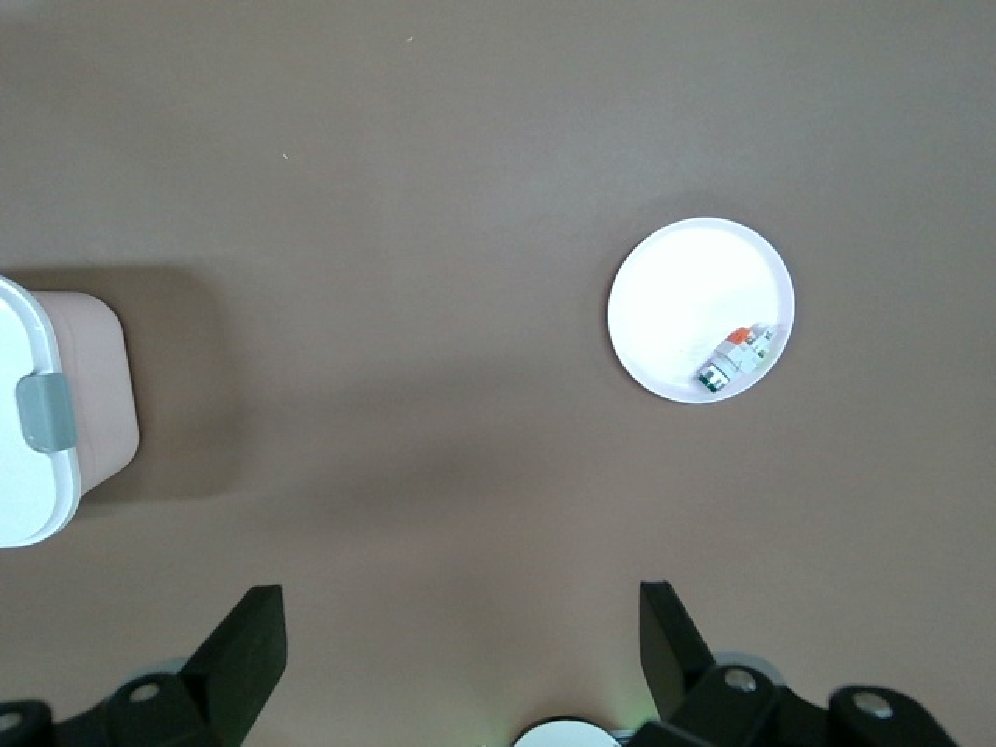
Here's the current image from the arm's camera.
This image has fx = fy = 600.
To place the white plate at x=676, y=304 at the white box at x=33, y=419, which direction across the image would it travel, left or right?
Left.
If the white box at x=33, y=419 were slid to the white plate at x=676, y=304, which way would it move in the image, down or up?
Up.
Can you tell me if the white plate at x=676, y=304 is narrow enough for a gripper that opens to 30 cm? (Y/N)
Y.
